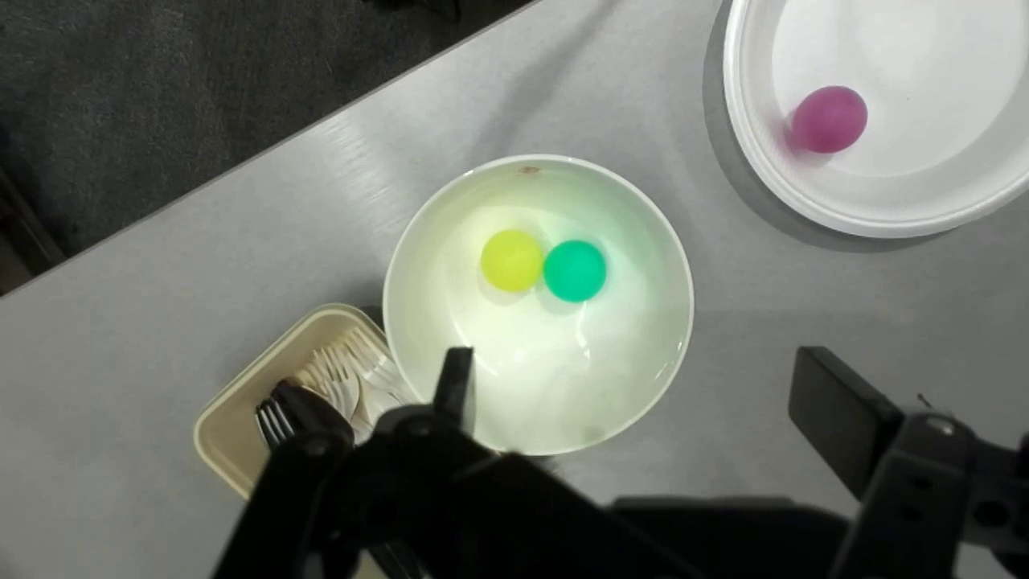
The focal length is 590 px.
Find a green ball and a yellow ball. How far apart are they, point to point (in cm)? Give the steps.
Green ball: pixel (575, 271), depth ≈ 36.2 cm
Yellow ball: pixel (511, 260), depth ≈ 36.6 cm
Difference across the image ≈ 4.0 cm
Depth difference = 36.6 - 36.2 = 0.4 cm
Distance = √(difference across the image² + depth difference²) = √(4.0² + 0.4²) = 4.0 cm
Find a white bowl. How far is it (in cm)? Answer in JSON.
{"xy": [547, 363], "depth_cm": 40.0}
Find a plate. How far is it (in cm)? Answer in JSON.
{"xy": [932, 144], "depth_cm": 37.8}
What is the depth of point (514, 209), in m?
0.374
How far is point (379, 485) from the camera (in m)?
0.112
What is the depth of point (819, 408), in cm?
14.4
